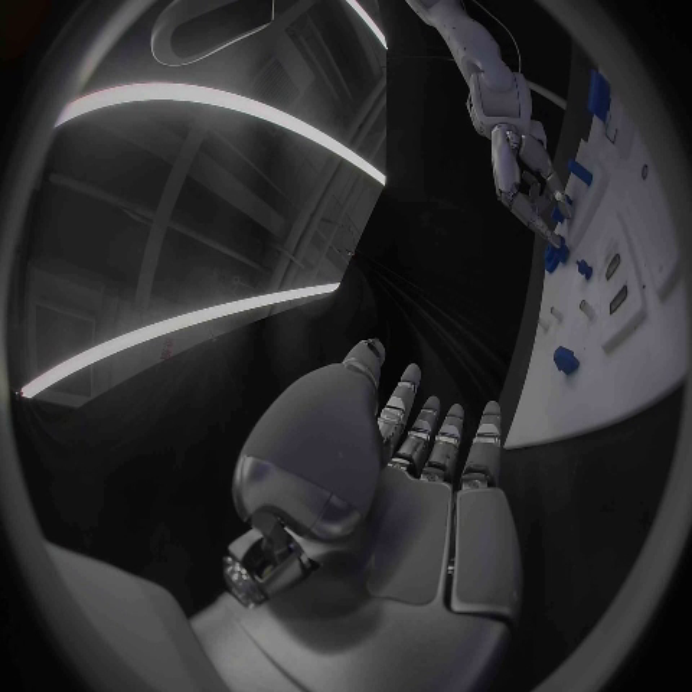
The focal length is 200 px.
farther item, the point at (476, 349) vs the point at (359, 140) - the point at (359, 140)
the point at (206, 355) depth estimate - 73.1 centimeters
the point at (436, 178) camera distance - 111.7 centimeters
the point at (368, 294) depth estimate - 136.1 centimeters
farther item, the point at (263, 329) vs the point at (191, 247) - the point at (191, 247)
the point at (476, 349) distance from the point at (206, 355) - 131.1 centimeters
